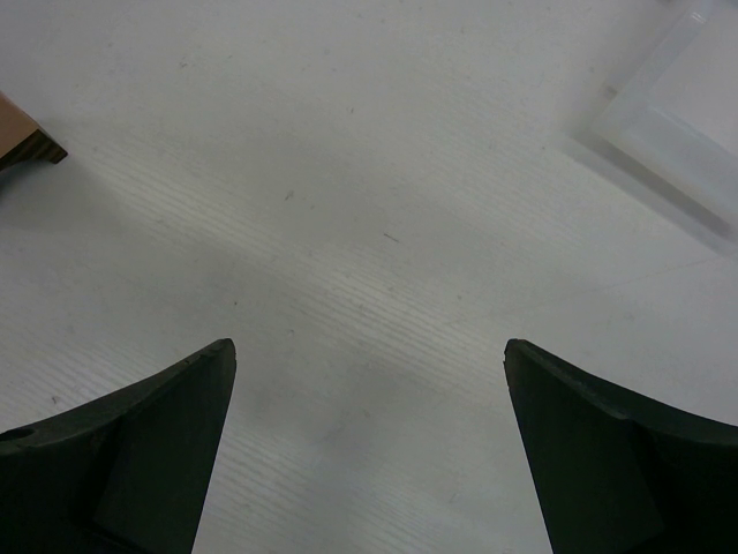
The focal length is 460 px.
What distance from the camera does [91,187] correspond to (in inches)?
9.44

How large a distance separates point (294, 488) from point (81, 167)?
0.203 m

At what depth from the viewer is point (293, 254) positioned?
0.247m

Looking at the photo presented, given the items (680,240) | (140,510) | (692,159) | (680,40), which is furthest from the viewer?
(680,240)

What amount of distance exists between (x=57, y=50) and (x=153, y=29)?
0.053 meters

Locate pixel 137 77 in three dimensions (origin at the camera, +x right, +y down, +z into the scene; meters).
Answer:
(-0.136, -0.116, 0.253)

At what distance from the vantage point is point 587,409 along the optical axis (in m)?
0.092

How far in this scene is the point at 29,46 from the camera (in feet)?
0.816

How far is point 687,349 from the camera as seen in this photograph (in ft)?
0.877

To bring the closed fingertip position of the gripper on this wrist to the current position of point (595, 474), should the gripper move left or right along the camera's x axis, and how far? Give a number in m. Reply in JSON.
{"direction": "right", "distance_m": 0.045}

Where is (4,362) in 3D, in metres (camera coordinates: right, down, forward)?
(-0.184, 0.039, 0.220)

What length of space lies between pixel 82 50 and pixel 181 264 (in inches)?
5.40

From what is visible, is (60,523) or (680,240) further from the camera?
(680,240)

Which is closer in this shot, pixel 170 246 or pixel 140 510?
pixel 140 510

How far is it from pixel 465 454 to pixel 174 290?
175mm

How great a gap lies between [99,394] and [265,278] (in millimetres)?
99

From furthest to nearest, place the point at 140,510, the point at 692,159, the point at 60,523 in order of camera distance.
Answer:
the point at 692,159
the point at 140,510
the point at 60,523

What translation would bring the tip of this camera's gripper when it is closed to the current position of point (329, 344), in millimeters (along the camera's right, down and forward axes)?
(-25, 14, 92)

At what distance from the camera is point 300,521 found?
0.224 metres

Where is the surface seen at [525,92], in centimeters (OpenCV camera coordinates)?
(9.3, -12.0, 28.4)

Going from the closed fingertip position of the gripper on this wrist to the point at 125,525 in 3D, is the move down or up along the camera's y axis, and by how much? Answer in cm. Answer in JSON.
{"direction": "down", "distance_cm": 2.6}

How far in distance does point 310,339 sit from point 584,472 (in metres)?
0.166

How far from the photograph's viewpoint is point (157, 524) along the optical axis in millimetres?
94

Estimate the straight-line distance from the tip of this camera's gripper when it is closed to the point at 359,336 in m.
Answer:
0.096

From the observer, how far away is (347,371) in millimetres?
240

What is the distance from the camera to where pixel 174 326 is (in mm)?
232
